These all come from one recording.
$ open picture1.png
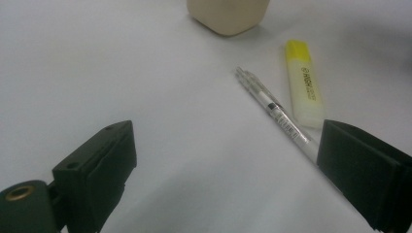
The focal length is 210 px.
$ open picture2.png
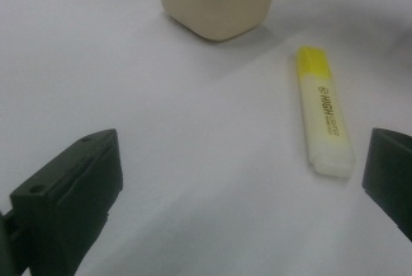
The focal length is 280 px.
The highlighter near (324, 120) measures 24mm across.
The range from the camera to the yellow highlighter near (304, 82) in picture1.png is 192mm.
